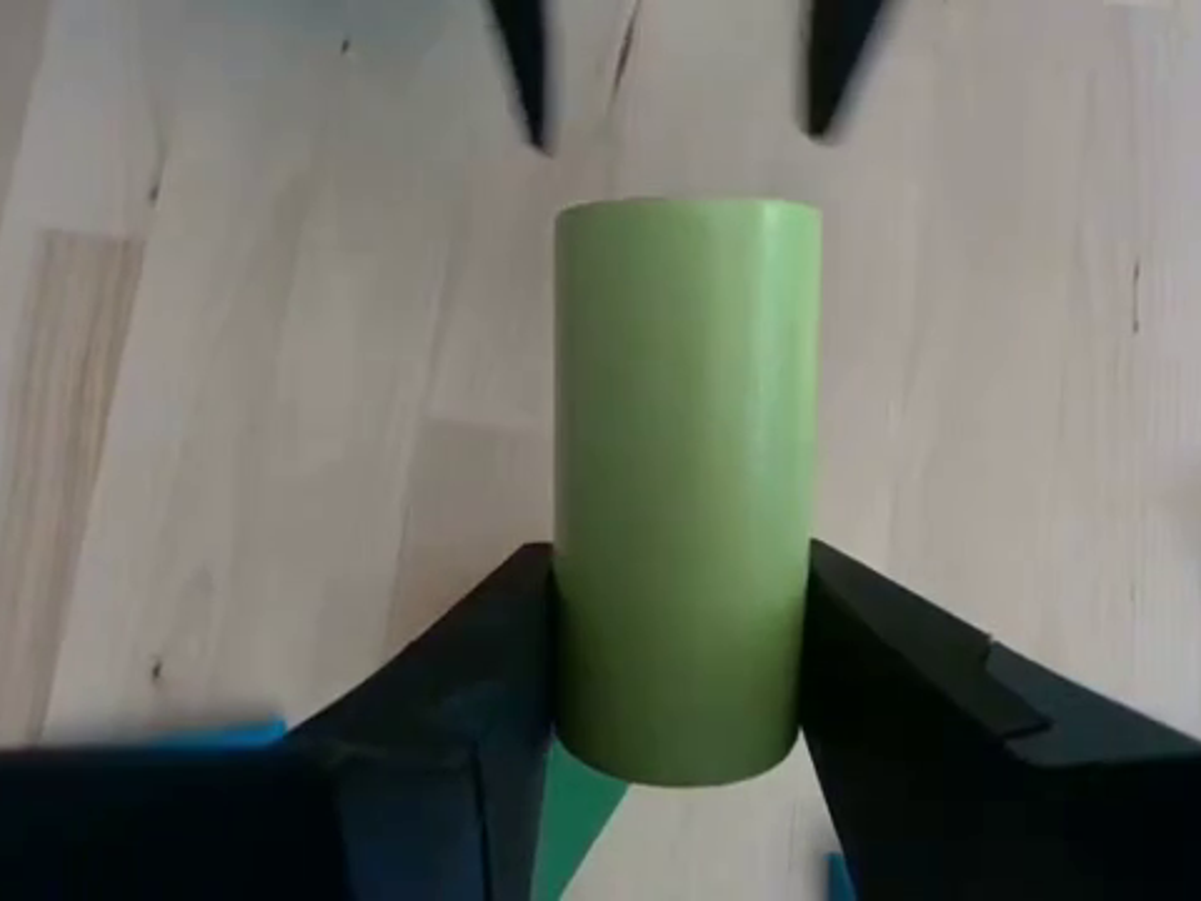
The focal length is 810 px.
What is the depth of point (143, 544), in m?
0.237
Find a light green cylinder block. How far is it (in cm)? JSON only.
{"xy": [689, 451], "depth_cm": 8.1}
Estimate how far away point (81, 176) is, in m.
0.251
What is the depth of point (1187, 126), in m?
0.249
